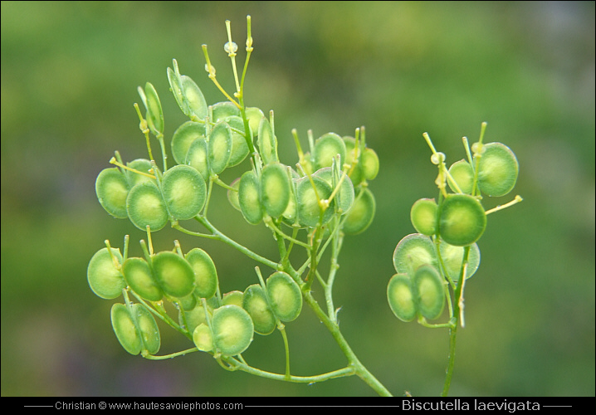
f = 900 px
> Depth reading at the green seed pod at column 183, row 192 in m? A rough figure will do.
0.10
> Can you tell how far the unripe fruit at column 461, row 220 is from the camera in m? A rough figure will do.
0.09
> How far away from the viewer does the main stem at column 346, row 348 sit in m? A rough figure will do.
0.10
> I'd like the distance from the camera to the green stem at column 454, row 323. Answer in m. A rough figure will do.
0.10
> I want to know how far point column 413, row 261 is from the camera. Answer in m. A rough figure will do.
0.10
> Where along the depth axis is point column 261, row 218, counting from the camera in m? A rough figure will do.
0.10
